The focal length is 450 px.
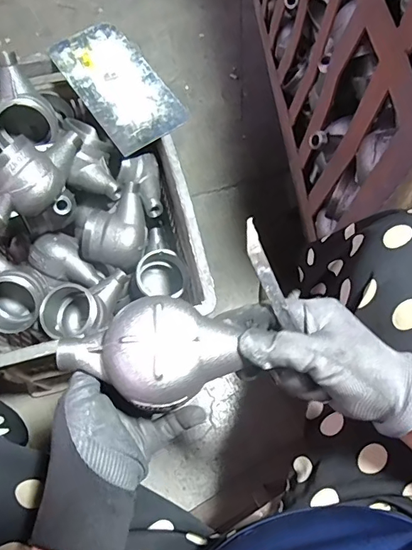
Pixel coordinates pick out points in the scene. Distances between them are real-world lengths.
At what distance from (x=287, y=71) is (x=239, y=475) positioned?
0.777 m

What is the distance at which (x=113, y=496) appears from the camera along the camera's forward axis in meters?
0.308

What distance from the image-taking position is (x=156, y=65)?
3.902ft

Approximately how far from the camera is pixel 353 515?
0.336m

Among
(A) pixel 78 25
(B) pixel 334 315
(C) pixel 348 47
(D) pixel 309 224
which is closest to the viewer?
(B) pixel 334 315

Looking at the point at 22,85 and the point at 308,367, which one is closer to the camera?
the point at 308,367

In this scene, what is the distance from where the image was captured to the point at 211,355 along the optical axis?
0.328 meters

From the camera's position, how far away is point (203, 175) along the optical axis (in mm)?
1043

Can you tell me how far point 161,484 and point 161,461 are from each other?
1.51 inches

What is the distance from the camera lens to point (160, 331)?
0.318 m

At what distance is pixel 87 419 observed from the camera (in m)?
0.318

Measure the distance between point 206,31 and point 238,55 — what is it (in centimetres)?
12.9

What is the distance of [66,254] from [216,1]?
96.0cm

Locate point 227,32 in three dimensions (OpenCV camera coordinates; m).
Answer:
(0.057, -0.663, 1.233)

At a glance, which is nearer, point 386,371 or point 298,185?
point 386,371

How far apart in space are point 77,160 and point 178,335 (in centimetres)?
46.1

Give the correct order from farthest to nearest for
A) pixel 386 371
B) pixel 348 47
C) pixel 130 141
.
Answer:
pixel 130 141, pixel 348 47, pixel 386 371

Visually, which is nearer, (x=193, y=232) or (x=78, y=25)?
(x=193, y=232)

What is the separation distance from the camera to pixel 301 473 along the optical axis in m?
0.453

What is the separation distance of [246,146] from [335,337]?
0.827 metres

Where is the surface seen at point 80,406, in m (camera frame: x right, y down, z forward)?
(-0.091, 0.095, 0.324)

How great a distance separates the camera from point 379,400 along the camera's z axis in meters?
0.315

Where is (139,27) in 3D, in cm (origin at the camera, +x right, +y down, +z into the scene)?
(-18.2, -68.1, 123.8)
